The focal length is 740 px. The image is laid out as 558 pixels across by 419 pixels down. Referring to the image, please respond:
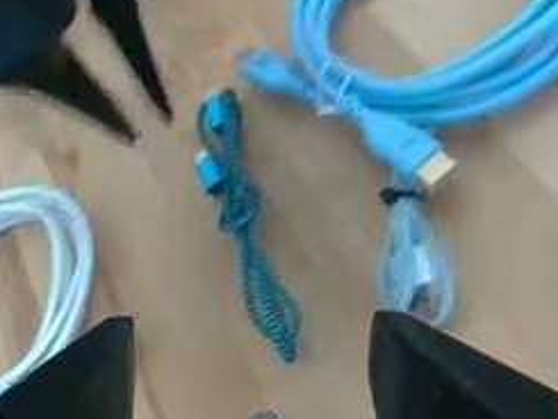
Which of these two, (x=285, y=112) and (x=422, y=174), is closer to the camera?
(x=422, y=174)

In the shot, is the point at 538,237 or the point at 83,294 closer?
the point at 538,237

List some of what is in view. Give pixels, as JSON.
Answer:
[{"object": "teal cable", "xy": [242, 253]}]

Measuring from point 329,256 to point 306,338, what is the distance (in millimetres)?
38

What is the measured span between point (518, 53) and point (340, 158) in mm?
88

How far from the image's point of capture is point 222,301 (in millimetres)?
345

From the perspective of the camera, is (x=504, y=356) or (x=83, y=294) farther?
(x=83, y=294)

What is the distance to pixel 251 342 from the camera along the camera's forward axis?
330mm

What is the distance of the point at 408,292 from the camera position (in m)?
0.29

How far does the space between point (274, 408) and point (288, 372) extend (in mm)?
16

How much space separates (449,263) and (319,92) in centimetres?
9.6

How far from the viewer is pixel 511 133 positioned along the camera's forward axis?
0.32 m

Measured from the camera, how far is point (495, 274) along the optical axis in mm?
297

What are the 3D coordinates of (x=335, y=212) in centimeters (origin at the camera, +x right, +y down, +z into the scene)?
(2.4, 0.2, 33.9)

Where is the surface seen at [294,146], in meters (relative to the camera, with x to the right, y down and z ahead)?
(0.007, -0.030, 0.366)

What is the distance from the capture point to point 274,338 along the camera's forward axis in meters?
0.31

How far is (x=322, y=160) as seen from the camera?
355mm

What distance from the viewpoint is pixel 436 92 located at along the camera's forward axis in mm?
310
